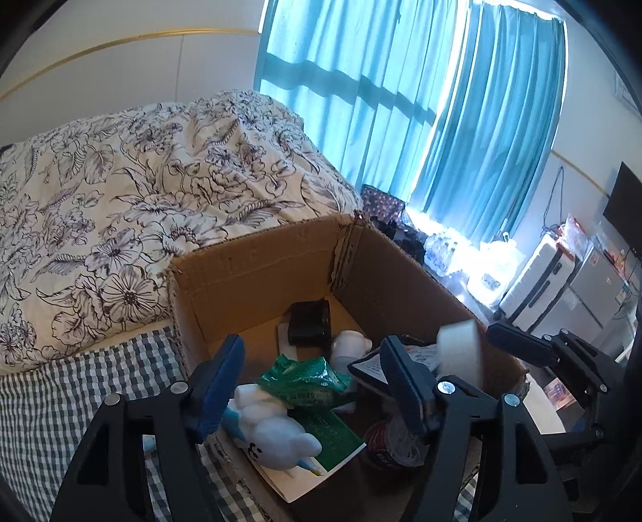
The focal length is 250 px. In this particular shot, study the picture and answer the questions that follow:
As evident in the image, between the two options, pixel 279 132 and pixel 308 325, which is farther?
pixel 279 132

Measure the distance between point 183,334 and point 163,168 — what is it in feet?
1.223

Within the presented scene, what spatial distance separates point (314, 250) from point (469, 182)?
197.2cm

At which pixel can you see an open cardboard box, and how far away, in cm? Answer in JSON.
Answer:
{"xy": [261, 241], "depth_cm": 23.9}

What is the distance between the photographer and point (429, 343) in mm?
247

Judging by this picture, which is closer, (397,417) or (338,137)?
(397,417)

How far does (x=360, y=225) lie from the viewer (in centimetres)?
28.8

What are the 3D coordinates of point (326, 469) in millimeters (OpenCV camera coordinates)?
(11, 139, 137)

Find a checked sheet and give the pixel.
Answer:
(60, 402)

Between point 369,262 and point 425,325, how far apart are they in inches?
4.00

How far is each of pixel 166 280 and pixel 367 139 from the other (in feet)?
5.180

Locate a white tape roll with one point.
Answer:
(462, 353)

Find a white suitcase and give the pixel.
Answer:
(538, 281)

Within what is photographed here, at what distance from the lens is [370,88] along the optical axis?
3.744 ft

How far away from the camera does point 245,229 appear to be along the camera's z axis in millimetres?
348

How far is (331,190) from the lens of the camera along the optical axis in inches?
16.13

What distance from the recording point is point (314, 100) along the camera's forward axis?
1.077 meters

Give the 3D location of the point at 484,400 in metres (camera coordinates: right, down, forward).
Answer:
(0.061, 0.044, 0.063)

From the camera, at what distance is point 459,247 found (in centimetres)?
144.4

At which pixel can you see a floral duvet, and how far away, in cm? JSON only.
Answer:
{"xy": [141, 181], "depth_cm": 36.1}

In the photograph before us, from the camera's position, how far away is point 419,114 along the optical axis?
144.0 cm

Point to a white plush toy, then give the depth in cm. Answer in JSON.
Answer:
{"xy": [277, 434], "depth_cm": 12.5}

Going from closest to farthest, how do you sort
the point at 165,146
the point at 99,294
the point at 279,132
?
the point at 99,294 → the point at 165,146 → the point at 279,132
